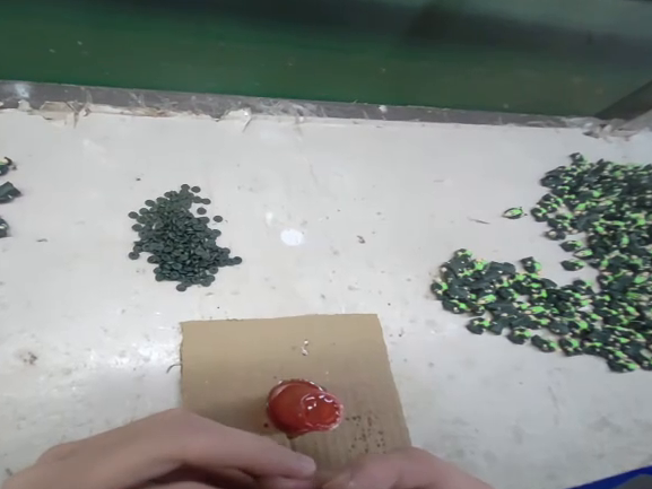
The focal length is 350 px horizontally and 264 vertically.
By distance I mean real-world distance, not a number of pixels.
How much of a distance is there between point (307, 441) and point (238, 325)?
101mm

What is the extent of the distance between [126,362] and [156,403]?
0.04m

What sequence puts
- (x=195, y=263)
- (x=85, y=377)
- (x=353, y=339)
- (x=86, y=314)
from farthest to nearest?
(x=353, y=339)
(x=195, y=263)
(x=86, y=314)
(x=85, y=377)

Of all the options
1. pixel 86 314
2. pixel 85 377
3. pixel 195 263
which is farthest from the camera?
pixel 195 263

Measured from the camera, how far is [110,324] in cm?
18.0

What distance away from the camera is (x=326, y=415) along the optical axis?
0.18 m

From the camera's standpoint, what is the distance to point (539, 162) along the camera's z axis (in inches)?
18.35

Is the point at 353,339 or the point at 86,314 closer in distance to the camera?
the point at 86,314

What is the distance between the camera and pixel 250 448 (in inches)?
3.67

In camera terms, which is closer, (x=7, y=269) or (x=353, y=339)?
(x=7, y=269)

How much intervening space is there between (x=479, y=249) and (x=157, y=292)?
0.897 ft

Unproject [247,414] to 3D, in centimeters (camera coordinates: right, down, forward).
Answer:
(-4.3, 13.2, 18.8)

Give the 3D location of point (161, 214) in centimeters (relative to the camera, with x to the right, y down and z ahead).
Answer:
(-11.5, -3.0, 23.8)

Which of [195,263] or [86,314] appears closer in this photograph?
[86,314]

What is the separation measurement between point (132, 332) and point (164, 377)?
0.04 meters

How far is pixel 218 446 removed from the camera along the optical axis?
88 mm

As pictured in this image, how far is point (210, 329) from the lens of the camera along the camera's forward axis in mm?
207

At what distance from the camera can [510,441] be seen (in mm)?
256

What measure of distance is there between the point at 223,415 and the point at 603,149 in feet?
1.84

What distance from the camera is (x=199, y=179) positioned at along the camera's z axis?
0.895ft

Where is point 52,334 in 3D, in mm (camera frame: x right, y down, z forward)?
(-154, 65, 162)

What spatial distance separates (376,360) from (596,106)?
1.938 feet

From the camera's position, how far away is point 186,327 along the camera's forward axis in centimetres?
20.2
